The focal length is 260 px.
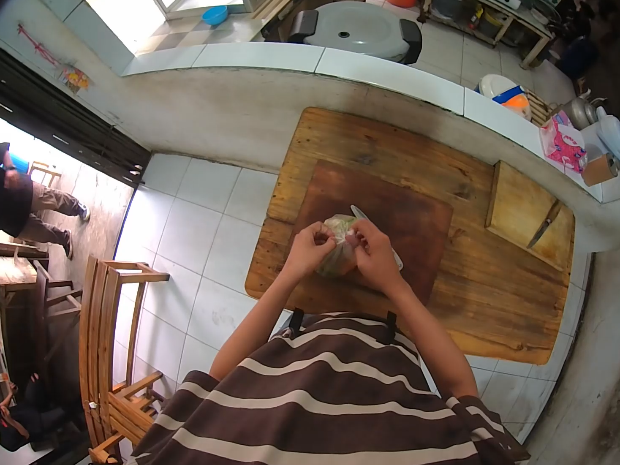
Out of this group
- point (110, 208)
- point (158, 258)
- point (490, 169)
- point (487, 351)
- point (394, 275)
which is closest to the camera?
point (394, 275)

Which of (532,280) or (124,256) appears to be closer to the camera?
(532,280)

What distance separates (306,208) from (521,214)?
67.2cm

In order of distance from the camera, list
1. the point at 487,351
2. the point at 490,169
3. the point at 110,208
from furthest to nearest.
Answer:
1. the point at 110,208
2. the point at 490,169
3. the point at 487,351

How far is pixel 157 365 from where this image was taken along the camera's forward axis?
1453mm

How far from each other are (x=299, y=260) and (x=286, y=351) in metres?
0.156

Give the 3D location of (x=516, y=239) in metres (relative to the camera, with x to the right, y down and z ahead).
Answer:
(0.626, 0.010, 0.608)

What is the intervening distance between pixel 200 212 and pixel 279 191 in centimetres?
108.9

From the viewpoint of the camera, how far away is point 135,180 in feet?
5.520

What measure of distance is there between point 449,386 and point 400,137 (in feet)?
2.184

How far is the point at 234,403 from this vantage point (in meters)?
0.243

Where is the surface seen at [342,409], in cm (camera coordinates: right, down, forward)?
(3.4, 19.6, 23.8)

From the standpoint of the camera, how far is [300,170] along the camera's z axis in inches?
28.38

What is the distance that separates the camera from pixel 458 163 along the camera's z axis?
690mm

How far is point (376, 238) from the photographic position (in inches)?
17.15

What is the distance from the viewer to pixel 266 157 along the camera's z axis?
1.362m

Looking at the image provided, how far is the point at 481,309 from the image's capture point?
0.629 meters

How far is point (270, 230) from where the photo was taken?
71.5 cm

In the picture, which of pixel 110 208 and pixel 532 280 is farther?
pixel 110 208

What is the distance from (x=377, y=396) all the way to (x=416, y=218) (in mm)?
507

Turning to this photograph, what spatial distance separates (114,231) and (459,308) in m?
2.401

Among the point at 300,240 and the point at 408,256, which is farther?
the point at 408,256

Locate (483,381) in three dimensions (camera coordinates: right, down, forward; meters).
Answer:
(1.192, 1.008, 1.275)
